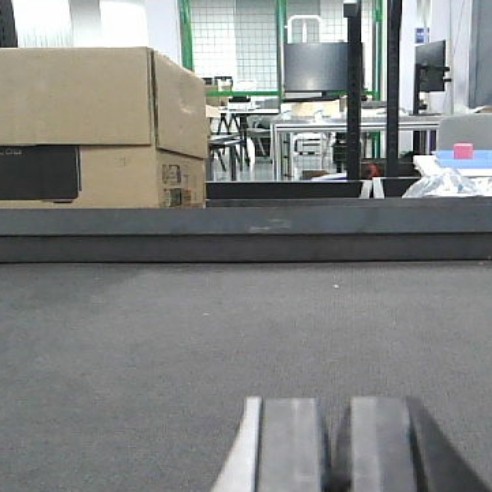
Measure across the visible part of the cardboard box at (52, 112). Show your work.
True size ≈ 21.7 cm
Edge pixels: (52, 48), (52, 205)
Apparent size = 205 - 48 = 157 px
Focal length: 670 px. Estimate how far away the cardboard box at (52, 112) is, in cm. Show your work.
Distance = focal length · true size / apparent size = 670 · 21.7 / 157 = 92.6 cm
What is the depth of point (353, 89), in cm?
191.0
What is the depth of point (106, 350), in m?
0.646
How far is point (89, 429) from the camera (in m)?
0.500
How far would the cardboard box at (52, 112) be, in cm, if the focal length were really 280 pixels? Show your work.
Distance = focal length · true size / apparent size = 280 · 21.7 / 157 = 38.7 cm
